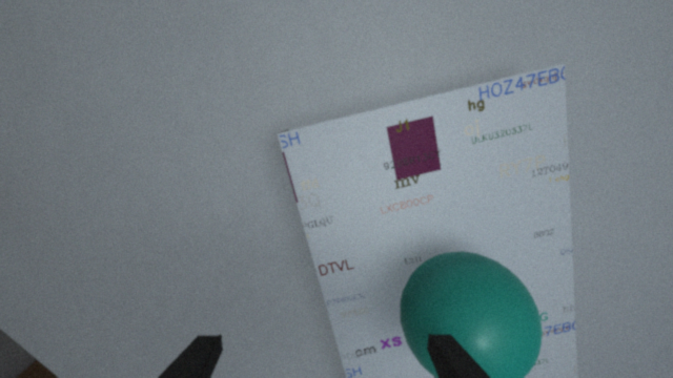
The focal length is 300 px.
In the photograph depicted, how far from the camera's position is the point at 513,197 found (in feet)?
0.492

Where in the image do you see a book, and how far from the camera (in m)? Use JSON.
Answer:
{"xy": [436, 203], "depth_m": 0.150}

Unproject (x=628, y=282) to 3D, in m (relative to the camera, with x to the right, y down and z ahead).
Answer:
(0.194, 0.062, 0.199)

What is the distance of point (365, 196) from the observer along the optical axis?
5.84 inches

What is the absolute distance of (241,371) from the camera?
21.0cm

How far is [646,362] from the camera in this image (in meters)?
0.216

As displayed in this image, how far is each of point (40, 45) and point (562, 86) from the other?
0.259 m

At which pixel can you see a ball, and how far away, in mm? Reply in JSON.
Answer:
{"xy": [472, 313], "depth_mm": 109}

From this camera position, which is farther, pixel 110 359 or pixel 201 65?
pixel 110 359

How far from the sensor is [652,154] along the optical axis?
178 mm

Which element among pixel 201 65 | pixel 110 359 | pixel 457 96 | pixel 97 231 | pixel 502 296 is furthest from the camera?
pixel 110 359

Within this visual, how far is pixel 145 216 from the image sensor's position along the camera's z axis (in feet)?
0.593

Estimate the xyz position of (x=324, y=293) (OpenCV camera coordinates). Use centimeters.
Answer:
(-0.7, 5.6, 16.1)

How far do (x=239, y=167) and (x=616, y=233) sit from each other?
9.37 inches

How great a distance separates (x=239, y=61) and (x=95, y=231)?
0.444 feet

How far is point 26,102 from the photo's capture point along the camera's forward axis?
6.42 inches

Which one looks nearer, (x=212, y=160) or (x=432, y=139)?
(x=432, y=139)

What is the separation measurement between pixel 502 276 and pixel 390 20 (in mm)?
134

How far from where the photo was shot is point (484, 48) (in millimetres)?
161
